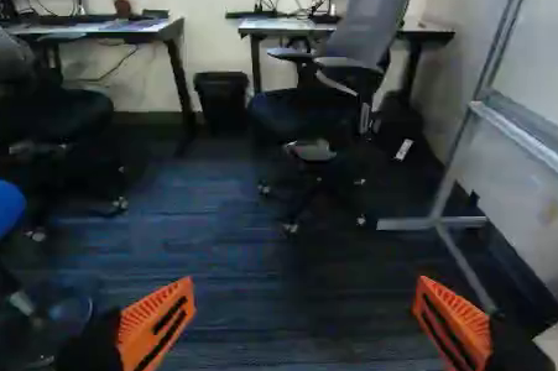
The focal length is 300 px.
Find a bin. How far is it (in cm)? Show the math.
Pixel: (220, 99)
Edge pixels: (220, 72), (220, 132)
Size in the image = 132 - 72 = 60 px
Real size: about 43.9 cm
Distance = focal length * real size / size in the image = 300 * 43.9 / 60 = 219.5 cm
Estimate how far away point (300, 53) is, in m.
1.443
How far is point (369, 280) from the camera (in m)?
1.279
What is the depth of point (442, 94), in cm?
190.2
